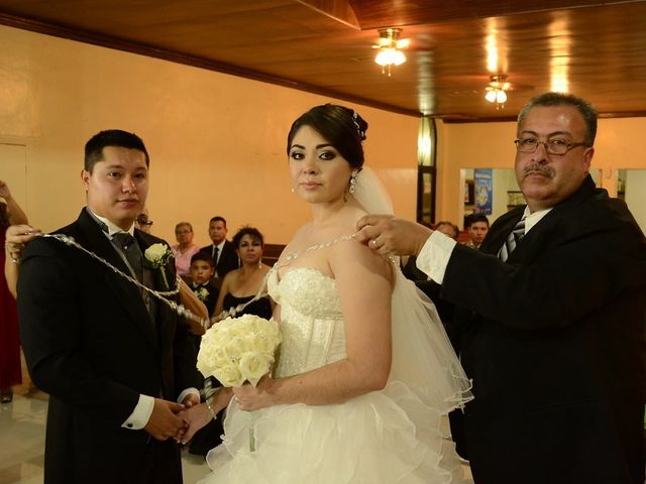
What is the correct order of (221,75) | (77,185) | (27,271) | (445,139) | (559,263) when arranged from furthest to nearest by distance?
(445,139) > (221,75) > (77,185) > (27,271) > (559,263)

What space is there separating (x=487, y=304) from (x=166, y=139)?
7524 mm

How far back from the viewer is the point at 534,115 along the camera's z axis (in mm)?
1982

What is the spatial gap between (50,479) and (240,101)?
26.8 feet

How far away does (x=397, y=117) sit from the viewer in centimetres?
1420

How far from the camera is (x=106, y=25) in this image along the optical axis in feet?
24.1

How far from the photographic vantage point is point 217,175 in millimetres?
9547

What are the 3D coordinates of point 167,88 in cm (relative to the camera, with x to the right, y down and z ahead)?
(-198, -196, 866)

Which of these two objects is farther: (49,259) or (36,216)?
(36,216)

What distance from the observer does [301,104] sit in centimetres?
1103

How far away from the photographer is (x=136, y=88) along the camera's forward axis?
8227 millimetres

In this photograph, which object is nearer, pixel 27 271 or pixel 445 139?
pixel 27 271

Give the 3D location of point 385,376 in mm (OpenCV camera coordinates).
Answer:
(170, 370, 1870)

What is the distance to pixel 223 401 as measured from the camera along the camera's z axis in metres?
2.38

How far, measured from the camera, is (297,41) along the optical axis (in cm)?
802

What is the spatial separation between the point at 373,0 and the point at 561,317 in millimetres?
5794

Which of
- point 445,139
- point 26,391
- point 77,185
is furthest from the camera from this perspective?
point 445,139

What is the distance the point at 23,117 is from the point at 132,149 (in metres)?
5.31

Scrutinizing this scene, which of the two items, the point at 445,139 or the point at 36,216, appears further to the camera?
the point at 445,139

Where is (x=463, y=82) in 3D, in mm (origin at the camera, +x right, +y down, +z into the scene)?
(2246, -2552, 10867)

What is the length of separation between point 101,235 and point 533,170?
139 centimetres

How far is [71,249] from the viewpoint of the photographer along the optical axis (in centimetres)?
215

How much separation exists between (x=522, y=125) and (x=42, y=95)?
6.35m
